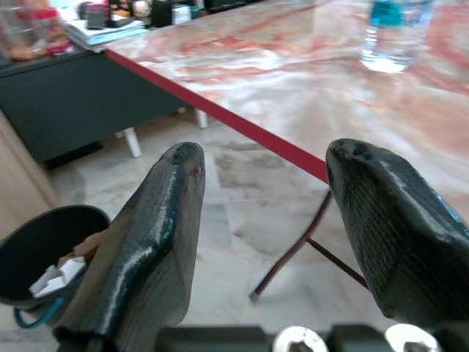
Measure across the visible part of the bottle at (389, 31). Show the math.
Real size ≈ 5.6 cm
Opposite edges: (368, 27), (423, 39)
Size in pixels = √((423 - 368)² + (39 - 27)²) = 56 px
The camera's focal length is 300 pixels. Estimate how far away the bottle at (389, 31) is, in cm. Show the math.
Distance from the camera = focal length × real size / size in pixels = 300 × 5.6 / 56 = 30.0 cm
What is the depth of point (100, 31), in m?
1.007
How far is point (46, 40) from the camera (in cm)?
103.3
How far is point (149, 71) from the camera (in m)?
0.377
